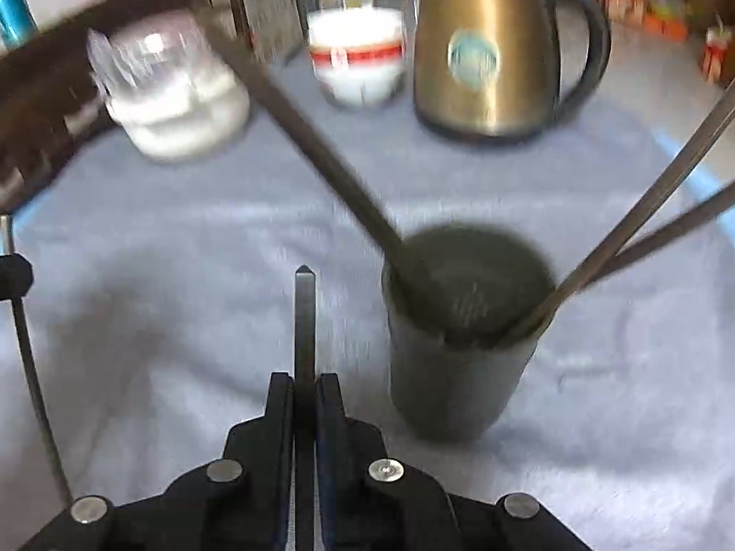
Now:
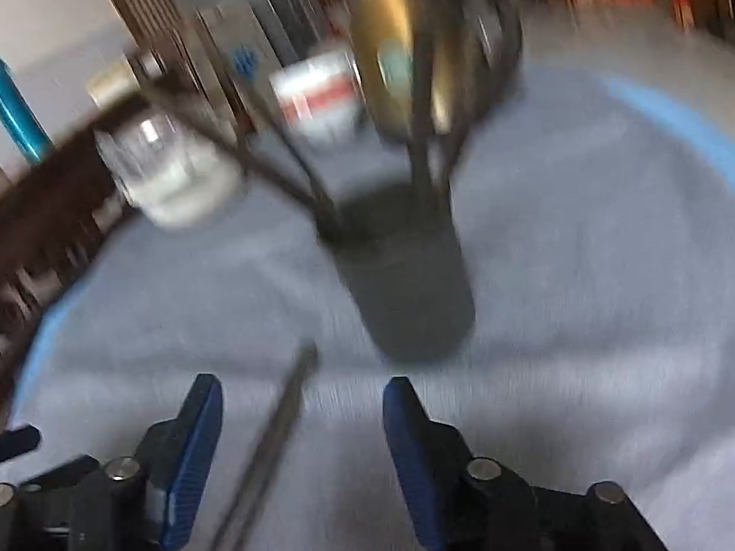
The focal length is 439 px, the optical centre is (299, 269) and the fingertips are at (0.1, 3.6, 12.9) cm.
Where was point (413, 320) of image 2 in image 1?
[455, 409]
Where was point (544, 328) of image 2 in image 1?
[576, 425]
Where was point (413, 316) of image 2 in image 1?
[455, 406]
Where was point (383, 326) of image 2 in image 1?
[410, 394]
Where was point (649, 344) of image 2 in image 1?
[664, 470]
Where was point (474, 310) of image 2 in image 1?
[510, 396]
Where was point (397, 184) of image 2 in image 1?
[471, 229]
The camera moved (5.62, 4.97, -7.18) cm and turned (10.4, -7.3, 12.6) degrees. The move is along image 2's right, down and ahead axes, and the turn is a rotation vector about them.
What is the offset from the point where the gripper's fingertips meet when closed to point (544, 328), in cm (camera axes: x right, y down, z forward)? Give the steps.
Same point in image 1: (576, 425)
Lens distortion: too large to triangulate
Estimated depth ≈ 24.4 cm
Right of the camera ≈ 15.5 cm
Down from the camera ≈ 3.7 cm
Offset = (right, down, depth) - fingertips = (15.5, 3.7, 24.4) - (0.1, 3.6, 12.9) = (15.4, 0.1, 11.5) cm
Between the fingers? no
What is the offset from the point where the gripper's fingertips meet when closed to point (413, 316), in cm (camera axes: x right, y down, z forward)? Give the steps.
Same point in image 1: (455, 406)
Lens distortion: too large to triangulate
Estimated depth ≈ 23.5 cm
Right of the camera ≈ 6.3 cm
Down from the camera ≈ 2.6 cm
Offset = (right, down, depth) - fingertips = (6.3, 2.6, 23.5) - (0.1, 3.6, 12.9) = (6.2, -1.0, 10.6) cm
Between the fingers? no
